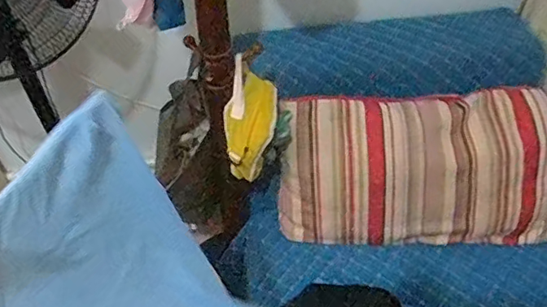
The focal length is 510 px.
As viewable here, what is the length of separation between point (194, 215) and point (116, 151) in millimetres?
899

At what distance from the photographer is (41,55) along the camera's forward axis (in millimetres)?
1030

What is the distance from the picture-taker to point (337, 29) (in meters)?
1.222

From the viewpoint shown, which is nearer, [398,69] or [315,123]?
[315,123]

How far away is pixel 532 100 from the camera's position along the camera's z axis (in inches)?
47.07

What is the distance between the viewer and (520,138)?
1207 mm

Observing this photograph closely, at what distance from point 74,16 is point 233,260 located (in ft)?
2.114

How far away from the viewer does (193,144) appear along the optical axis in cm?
119.7

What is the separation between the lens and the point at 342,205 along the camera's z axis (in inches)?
46.72

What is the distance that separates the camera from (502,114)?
119.3 centimetres

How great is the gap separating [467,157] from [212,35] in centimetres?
64.4

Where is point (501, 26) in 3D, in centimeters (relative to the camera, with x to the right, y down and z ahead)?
(52.8, -29.6, 124.3)

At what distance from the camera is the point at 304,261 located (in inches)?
47.23

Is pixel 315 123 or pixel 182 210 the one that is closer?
pixel 315 123

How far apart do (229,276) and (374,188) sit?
1.299 ft

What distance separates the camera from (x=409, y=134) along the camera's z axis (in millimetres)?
1149

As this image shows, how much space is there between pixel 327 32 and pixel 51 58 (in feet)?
2.033

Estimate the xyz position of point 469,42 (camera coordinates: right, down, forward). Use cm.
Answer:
(45.9, -26.1, 125.0)

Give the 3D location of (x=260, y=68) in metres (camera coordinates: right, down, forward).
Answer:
(-0.034, -0.209, 1.271)

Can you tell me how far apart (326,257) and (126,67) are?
706 mm
